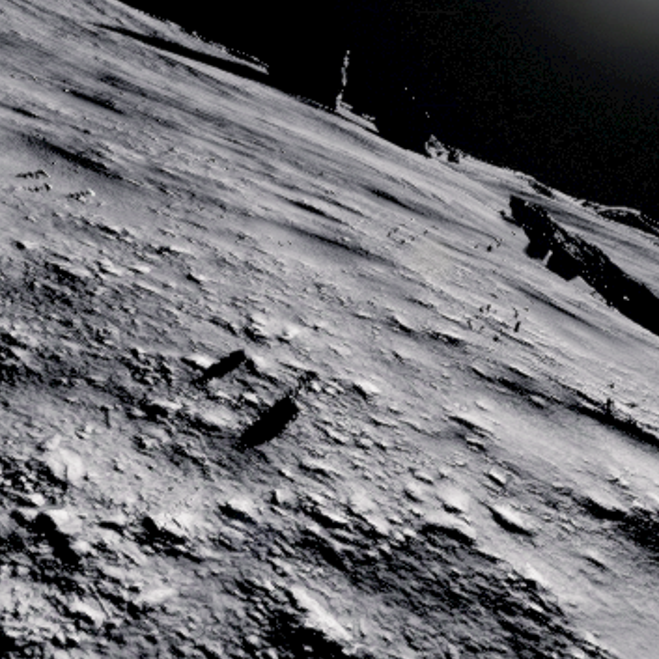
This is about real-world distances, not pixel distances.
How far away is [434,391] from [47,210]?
1806 mm

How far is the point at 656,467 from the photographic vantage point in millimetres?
2133

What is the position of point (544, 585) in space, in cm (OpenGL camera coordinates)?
(47, -55, -123)

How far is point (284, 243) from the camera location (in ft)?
11.7

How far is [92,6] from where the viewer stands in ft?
140

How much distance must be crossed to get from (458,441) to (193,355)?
827 mm

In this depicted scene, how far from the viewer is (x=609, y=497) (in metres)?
1.73

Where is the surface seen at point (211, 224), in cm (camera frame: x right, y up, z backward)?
(-64, 56, -339)

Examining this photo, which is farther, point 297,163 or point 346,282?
point 297,163

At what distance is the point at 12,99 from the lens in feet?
17.4

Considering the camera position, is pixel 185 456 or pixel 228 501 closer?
pixel 228 501

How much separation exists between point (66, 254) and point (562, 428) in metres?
1.91

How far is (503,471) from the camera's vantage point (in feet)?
5.50

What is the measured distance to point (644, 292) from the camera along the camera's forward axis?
10157mm

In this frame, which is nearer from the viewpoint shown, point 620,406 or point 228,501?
point 228,501

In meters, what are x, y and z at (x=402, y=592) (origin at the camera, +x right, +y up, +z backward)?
(0.14, -0.49, -1.08)

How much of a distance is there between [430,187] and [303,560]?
61.5 ft

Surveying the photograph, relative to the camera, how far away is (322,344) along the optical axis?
218 centimetres

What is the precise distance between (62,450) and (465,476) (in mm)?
990

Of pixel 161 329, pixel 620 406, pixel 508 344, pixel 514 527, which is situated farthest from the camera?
pixel 508 344

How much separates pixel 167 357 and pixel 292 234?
2.31 meters

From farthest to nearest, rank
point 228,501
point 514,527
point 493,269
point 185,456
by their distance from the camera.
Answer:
point 493,269
point 514,527
point 185,456
point 228,501

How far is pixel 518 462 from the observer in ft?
5.80
